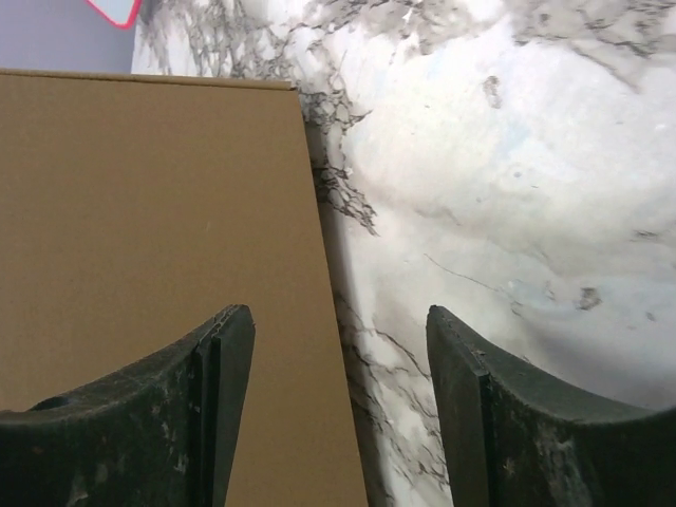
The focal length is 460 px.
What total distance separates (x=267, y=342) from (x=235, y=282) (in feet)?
0.102

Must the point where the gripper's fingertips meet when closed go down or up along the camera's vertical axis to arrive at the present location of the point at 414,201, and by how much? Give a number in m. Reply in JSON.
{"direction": "up", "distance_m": 0.042}

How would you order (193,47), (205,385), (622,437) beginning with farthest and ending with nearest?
(193,47), (205,385), (622,437)

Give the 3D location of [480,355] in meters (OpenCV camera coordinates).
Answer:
(0.030, 0.022, 0.096)

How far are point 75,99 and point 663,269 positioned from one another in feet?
0.769

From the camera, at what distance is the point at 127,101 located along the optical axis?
21.5 cm

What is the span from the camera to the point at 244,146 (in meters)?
0.229

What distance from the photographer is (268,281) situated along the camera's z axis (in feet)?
0.709

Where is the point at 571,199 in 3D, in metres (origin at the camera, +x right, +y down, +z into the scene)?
(0.073, -0.017, 0.140)

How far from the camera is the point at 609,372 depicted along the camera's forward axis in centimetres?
13.1

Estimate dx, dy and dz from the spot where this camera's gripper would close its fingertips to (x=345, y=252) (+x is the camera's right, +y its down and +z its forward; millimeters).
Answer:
(4, -20, 89)

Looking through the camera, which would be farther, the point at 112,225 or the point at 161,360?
the point at 112,225

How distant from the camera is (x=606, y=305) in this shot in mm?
132

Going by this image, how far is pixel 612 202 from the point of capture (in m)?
0.130

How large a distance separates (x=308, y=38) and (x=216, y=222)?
0.125 m

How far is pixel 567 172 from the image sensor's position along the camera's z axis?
141mm

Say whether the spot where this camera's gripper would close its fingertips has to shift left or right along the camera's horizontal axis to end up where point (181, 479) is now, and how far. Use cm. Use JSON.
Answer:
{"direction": "left", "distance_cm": 3.1}

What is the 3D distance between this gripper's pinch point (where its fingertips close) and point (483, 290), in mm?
57

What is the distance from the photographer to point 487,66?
16.4 centimetres

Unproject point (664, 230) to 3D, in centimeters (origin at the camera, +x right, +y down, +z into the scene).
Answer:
(8.8, -0.6, 11.9)

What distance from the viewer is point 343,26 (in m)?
0.234

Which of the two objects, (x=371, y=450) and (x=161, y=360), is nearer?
(x=161, y=360)

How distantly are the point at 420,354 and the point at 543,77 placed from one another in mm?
116

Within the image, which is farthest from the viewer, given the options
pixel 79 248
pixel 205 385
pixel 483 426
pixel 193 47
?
pixel 193 47

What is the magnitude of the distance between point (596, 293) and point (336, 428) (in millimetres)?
129

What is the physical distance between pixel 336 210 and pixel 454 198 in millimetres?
81

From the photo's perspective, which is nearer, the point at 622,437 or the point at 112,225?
the point at 622,437
